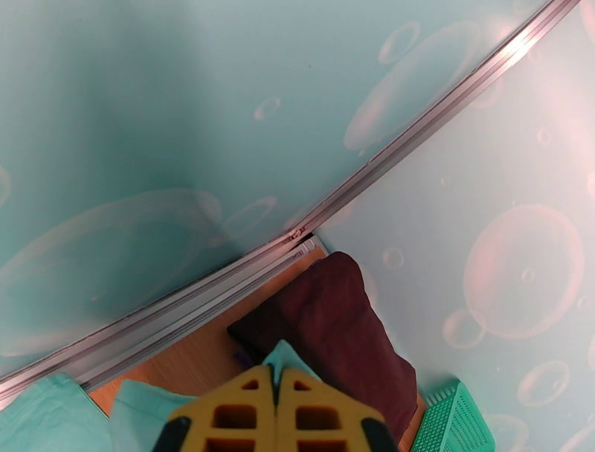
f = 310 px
**Work out how far the surface at (x=489, y=99) is from the camera's viewpoint.**
Depth: 41.1 cm.

**Say the depth of the surface at (x=258, y=97).**
About 16.5 cm.

**From this vantage point, how far off is the surface at (x=474, y=423)?**
53.9 cm, roughly.

**How far is the surface at (x=173, y=189) from the surface at (x=489, y=99)?**
I get 52.4 cm.

**Of the surface at (x=459, y=282) and the surface at (x=173, y=189), which is a longer way from the camera?**
The surface at (x=459, y=282), it's more distant.

**camera to the surface at (x=255, y=202) distance pls**
34.0 cm or so.

**Tell me the distance between the surface at (x=255, y=202) and the surface at (x=459, y=282).**
I get 45.4 cm.

